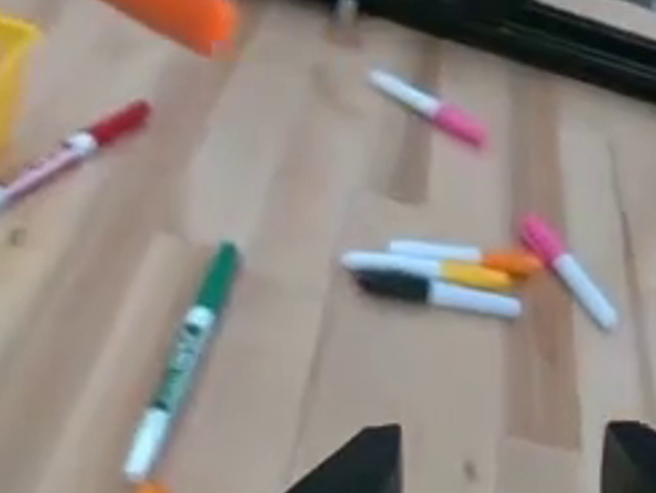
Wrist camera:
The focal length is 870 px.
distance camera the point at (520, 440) 391 millimetres
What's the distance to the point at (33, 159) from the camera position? 466 millimetres
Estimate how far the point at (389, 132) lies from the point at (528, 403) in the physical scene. 216 millimetres
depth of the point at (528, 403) 409 millimetres
